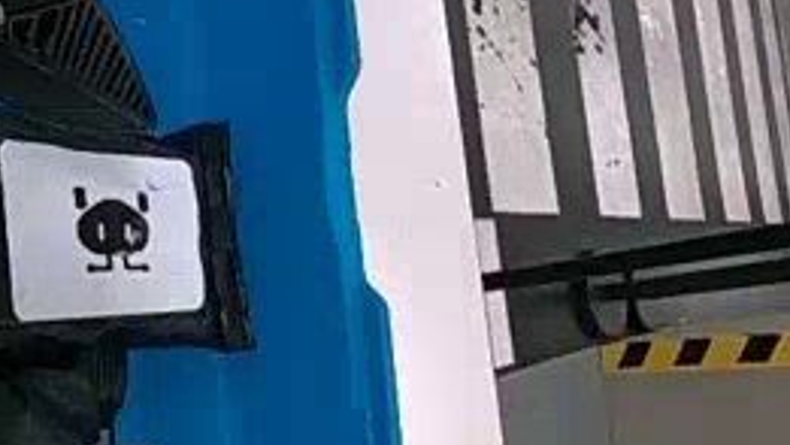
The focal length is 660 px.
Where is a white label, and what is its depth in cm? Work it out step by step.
Pixel: (101, 207)
Endpoints: (8, 233), (198, 221)
Apparent size = sqrt((198 - 8)^2 + (233 - 221)^2) = 190 px
Real size ≈ 6.5 cm
Distance from the camera = focal length * real size / apparent size = 660 * 6.5 / 190 = 22.6 cm
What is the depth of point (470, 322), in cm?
41.7
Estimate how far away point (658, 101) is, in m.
3.041
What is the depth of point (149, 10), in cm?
26.9
